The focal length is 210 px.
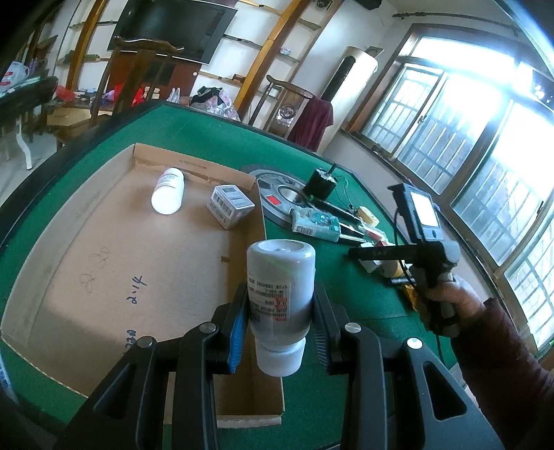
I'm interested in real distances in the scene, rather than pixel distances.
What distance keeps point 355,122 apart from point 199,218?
2119 mm

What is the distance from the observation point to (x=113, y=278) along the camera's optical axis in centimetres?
13.5

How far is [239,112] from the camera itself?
1846 mm

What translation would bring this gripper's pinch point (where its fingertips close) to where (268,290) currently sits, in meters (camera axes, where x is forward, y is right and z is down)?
(-0.038, -0.004, -0.010)

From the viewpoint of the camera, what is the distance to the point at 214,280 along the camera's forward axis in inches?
7.41

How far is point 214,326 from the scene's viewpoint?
0.254ft

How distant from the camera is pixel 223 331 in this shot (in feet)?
0.248

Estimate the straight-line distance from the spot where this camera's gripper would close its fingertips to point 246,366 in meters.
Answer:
0.074

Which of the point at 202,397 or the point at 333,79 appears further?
the point at 333,79

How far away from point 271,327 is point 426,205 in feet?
0.848

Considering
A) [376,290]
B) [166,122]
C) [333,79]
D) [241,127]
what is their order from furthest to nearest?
[333,79], [241,127], [166,122], [376,290]

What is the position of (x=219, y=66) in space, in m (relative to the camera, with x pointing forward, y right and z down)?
(1.534, -0.563, -1.638)

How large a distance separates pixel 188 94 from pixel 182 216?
6.930 feet

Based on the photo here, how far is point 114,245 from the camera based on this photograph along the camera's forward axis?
155 millimetres

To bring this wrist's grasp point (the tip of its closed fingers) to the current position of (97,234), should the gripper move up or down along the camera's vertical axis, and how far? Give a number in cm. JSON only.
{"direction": "up", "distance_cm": 3.5}

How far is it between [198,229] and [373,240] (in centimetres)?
37.4

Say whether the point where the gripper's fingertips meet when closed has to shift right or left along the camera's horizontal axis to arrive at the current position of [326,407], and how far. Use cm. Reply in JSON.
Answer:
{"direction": "right", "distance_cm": 4.4}

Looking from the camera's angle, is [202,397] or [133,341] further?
[133,341]

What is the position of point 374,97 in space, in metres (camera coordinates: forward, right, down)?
(1.632, 0.965, -1.374)

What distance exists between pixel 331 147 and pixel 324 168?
1.566 m

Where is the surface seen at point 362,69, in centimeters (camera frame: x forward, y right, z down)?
(137.4, 76.4, -150.6)

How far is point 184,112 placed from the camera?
1.728ft

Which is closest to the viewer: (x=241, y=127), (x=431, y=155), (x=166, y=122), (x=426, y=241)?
(x=426, y=241)

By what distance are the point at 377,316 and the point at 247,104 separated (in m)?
2.138

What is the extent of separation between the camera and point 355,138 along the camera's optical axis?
1.773m

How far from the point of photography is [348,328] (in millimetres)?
76

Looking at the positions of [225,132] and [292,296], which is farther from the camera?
[225,132]
